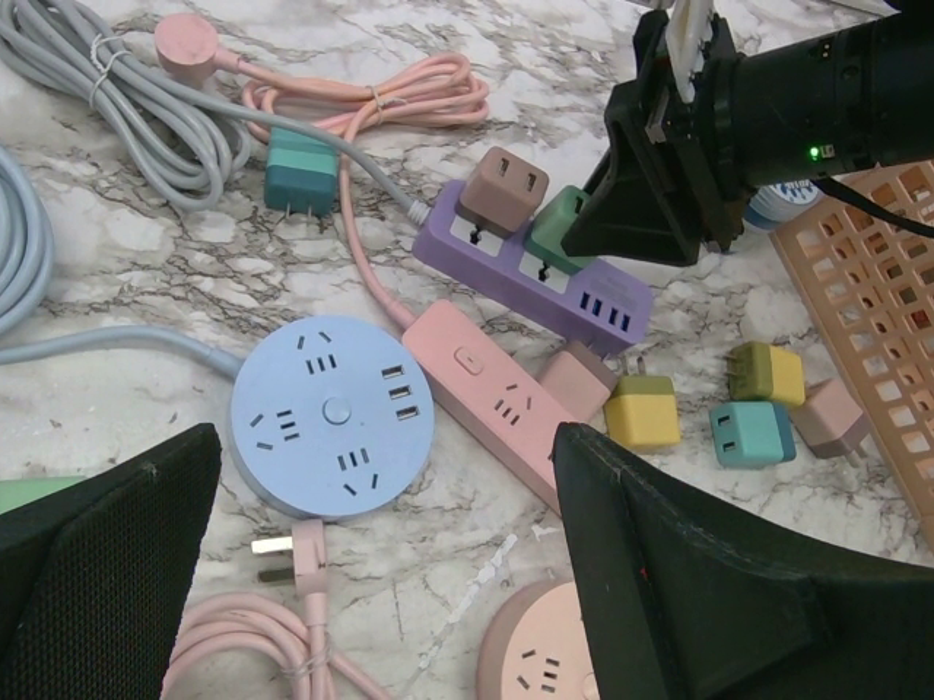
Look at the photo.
If this photo were flipped horizontally, which side of the blue round socket hub would the purple power strip appear on, right or left?
a. right
b. left
b

In a mirrored, selfie-style preview of this shot, which way from the blue round socket hub is the purple power strip: right or left?
a. right
b. left
b

